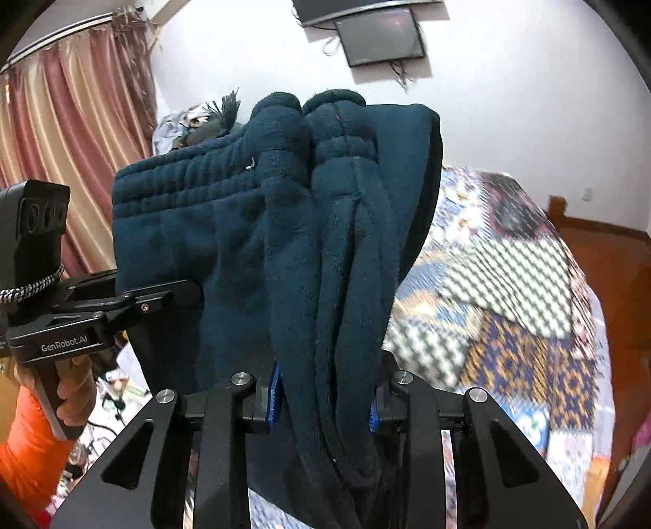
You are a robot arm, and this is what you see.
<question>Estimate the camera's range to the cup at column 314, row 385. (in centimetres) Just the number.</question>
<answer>not in this picture</answer>
<question>What's the distance from my viewpoint to pixel column 164, row 101 in centimetres? Just the number.</question>
<answer>145.3</answer>
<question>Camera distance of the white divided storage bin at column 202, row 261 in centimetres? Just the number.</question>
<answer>not in this picture</answer>
<question>Where in the image do you see the patchwork quilt, and how far from the camera (in centimetres)?</question>
<answer>column 508, row 285, 34.3 centimeters</answer>
